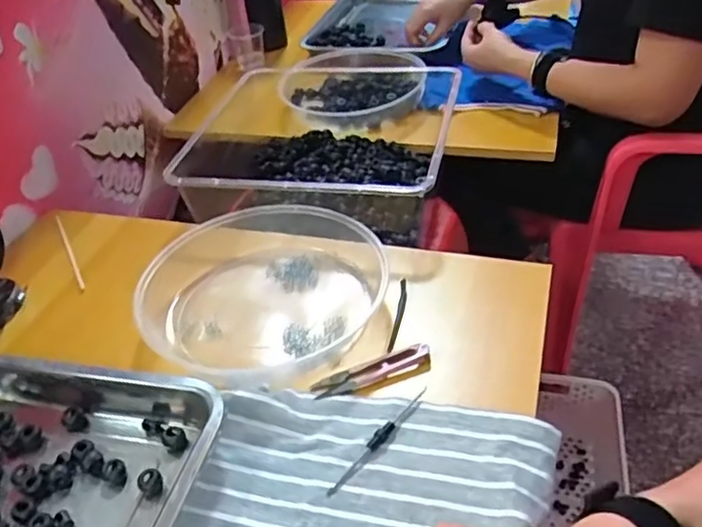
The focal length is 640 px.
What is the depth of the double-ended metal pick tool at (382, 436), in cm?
47.8
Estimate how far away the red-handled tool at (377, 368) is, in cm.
52.8
